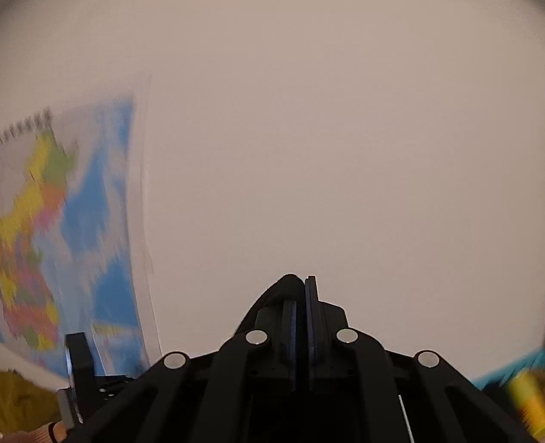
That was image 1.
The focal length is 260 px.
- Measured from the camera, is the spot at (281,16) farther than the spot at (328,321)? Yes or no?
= Yes
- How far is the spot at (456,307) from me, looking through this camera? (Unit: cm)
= 37.3
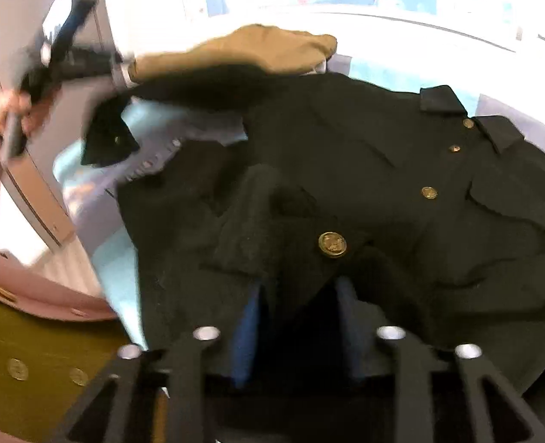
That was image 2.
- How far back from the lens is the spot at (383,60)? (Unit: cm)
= 38.5
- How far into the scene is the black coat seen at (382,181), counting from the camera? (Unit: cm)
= 20.9
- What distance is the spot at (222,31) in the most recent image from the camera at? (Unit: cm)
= 57.8
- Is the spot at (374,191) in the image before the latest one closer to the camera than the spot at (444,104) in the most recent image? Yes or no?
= No
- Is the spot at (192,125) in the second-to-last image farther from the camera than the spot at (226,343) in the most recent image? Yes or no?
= Yes
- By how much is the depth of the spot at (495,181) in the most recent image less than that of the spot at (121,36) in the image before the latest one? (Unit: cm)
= 18.7
